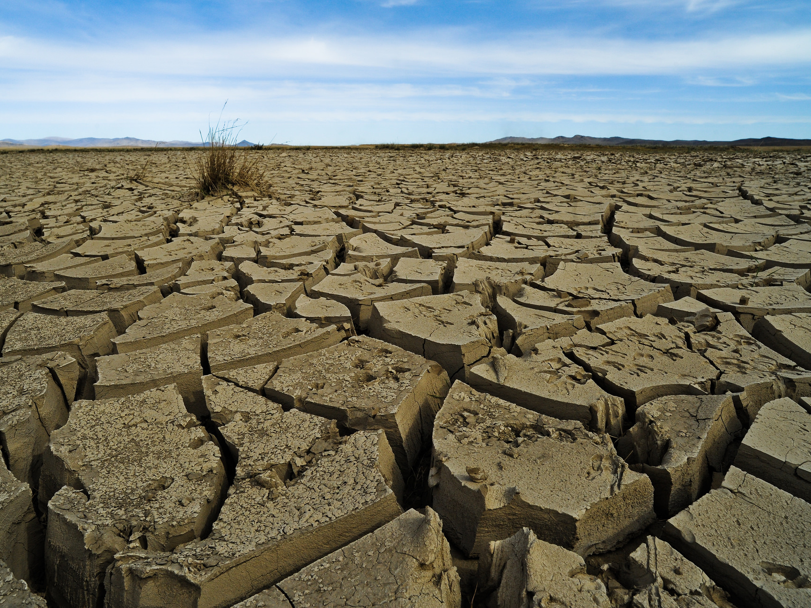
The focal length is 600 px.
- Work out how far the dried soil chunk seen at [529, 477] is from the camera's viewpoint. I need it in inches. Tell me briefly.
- Looks like 26.3 inches.
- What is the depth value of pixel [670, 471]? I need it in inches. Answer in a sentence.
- I'd estimate 26.8 inches.
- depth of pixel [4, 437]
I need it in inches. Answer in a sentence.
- The depth is 30.8 inches.
